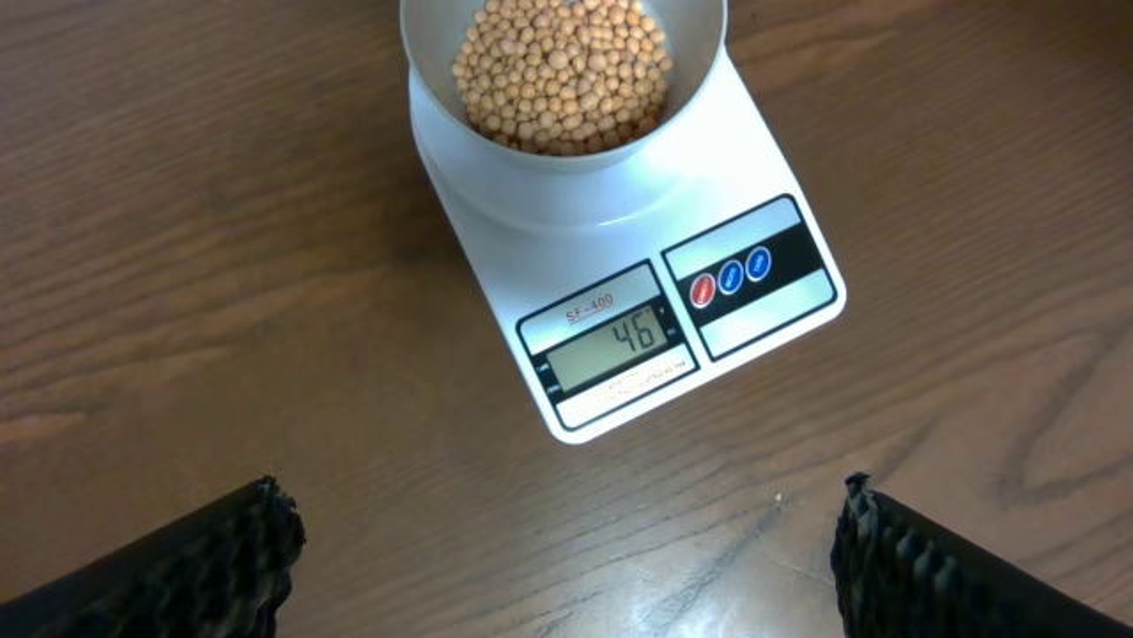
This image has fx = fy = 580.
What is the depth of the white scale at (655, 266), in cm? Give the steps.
True size ≈ 15.0 cm
Edge pixels: (474, 268), (767, 130)
Apparent size = √((767 - 474)² + (268 - 130)²) = 324 px
Distance = focal length · true size / apparent size = 580 · 15.0 / 324 = 26.9 cm
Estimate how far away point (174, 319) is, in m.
0.274
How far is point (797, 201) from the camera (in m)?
0.264
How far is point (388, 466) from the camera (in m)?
0.266
